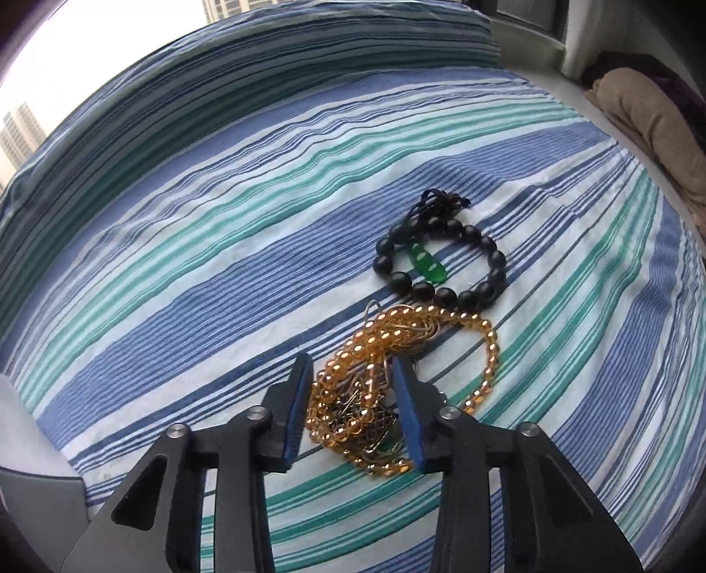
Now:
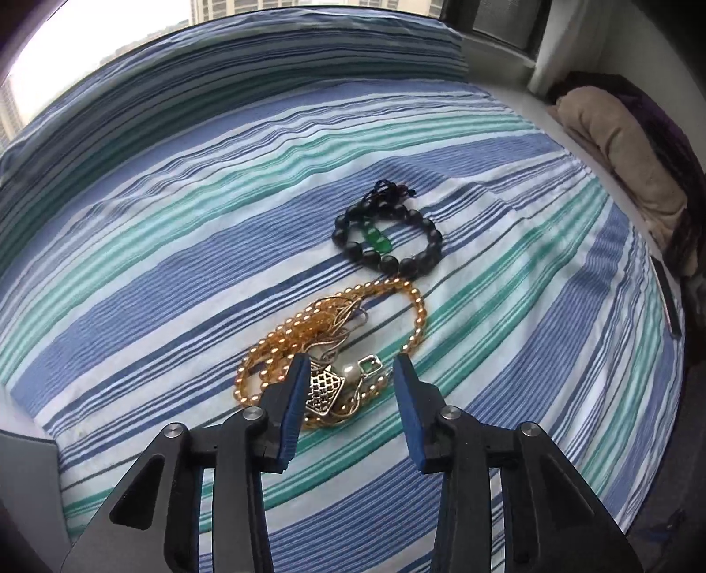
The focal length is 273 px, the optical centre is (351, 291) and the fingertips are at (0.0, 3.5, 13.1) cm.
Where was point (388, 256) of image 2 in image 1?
[444, 288]
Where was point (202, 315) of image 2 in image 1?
[222, 367]
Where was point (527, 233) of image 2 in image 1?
[594, 247]
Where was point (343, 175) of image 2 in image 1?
[382, 183]
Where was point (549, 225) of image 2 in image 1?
[613, 234]
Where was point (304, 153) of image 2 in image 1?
[333, 158]
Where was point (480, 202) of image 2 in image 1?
[542, 210]
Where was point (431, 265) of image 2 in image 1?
[494, 297]
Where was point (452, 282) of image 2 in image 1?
[518, 317]
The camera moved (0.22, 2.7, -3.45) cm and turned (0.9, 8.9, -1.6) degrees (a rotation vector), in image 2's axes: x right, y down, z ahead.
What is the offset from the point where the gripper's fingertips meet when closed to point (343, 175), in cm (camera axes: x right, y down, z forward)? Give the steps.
In image 1: (382, 183)
Lens distortion: too large to triangulate
Estimated depth ≈ 22.8 cm
Right of the camera ≈ -0.6 cm
Down from the camera ≈ -10.4 cm
From the fingertips = (right, down, depth) - fingertips = (-0.6, -10.4, 22.8) - (0.0, 3.5, 13.1) = (-0.6, -13.9, 9.7) cm
Would closing now pinch that exact spot? no
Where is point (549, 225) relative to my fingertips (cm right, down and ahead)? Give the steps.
In image 1: (613, 234)
Lens distortion: significant, but it mostly cancels in the depth
With the camera's turn undone = (613, 234) rotated by (-0.9, -8.9, 1.6) degrees = (542, 251)
Shift in y = 251 - 225 = 26 px
Pixels from centre = 251 - 291 = -40 px
Depth = (focal length × move down - pixels from centre × move ahead) / shift = (273 × 2.7 - (-40) × (-3.45)) / 26 = (737.1 - 138) / 26 = 599.1 / 26 = 23.0 cm
Right of the camera ≈ 21.4 cm
Down from the camera ≈ -7.1 cm
From the fingertips = (right, down, depth) - fingertips = (21.4, -7.1, 23.0) - (0.0, 3.5, 13.1) = (21.4, -10.6, 9.9) cm
Would closing now pinch that exact spot? no
